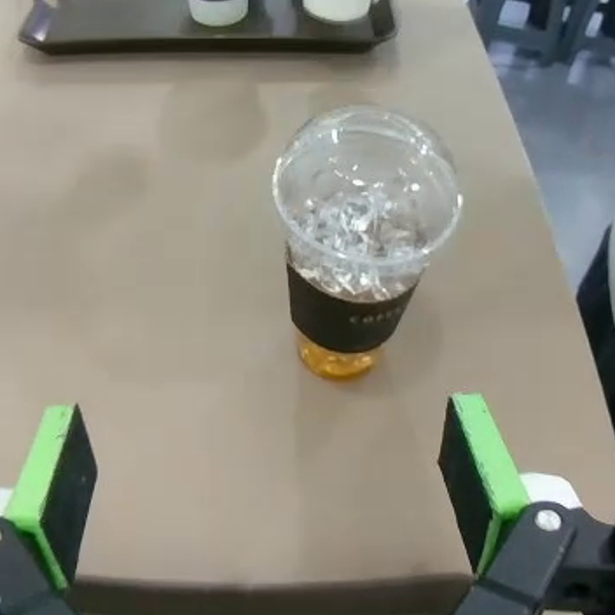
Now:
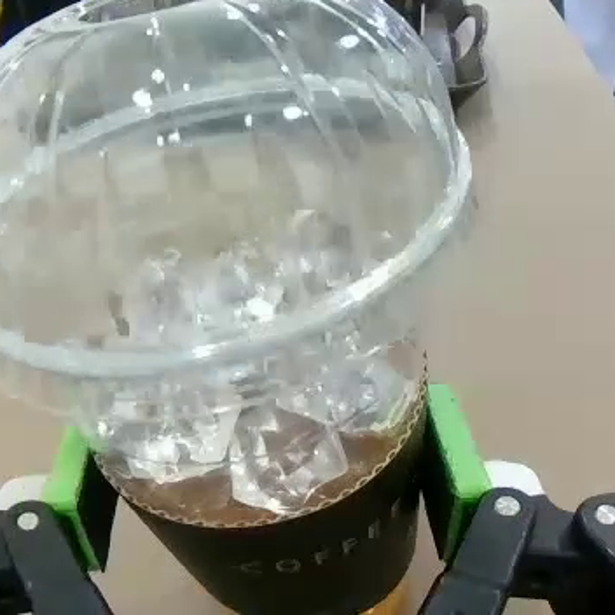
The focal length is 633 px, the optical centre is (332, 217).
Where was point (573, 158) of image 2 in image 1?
[450, 92]
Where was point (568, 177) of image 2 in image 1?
[446, 107]
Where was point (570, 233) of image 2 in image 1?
[446, 148]
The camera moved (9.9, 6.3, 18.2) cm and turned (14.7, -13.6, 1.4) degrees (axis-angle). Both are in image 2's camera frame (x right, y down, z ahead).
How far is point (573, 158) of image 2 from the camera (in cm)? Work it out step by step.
Same point in image 1: (450, 92)
Lens distortion: too large to triangulate
Depth by eye ≈ 38.0 cm
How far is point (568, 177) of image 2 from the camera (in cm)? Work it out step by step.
Same point in image 1: (446, 107)
Lens distortion: too large to triangulate
Depth by eye ≈ 36.2 cm
